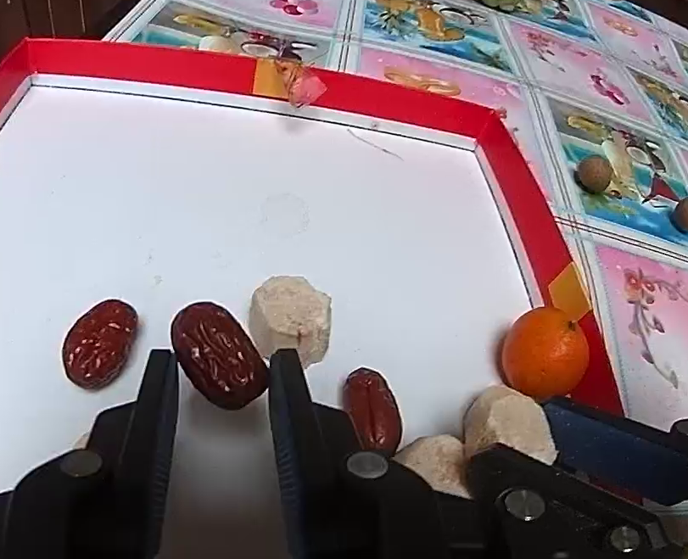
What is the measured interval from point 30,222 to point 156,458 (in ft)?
0.463

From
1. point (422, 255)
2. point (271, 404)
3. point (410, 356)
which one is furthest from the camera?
point (422, 255)

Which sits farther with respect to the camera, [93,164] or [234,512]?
[93,164]

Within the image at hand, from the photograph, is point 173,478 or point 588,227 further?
point 588,227

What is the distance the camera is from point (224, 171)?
22.4cm

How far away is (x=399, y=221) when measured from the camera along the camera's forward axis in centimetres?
23.3

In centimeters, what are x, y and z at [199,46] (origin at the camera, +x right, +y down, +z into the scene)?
(-8.7, -14.9, 29.9)

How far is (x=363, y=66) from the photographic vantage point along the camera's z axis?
331 millimetres

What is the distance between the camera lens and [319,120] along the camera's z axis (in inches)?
10.54

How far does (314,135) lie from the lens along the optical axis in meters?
0.258

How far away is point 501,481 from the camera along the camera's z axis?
11.5 cm

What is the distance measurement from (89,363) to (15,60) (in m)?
0.172

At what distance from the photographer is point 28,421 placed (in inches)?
5.18

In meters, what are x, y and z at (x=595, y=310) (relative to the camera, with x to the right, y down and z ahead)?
(0.125, 0.017, 0.236)

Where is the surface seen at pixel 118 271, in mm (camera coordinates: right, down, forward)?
(-81, -2, 175)

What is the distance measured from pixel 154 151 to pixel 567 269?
18.9 centimetres

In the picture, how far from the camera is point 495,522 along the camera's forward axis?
0.075 m

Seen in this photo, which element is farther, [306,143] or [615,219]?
[615,219]

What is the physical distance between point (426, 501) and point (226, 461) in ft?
0.280

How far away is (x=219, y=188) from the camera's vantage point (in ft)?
0.708

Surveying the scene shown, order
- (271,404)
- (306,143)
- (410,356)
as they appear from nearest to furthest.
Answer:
(271,404), (410,356), (306,143)

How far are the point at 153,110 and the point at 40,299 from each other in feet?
0.405

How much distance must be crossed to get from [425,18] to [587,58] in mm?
180
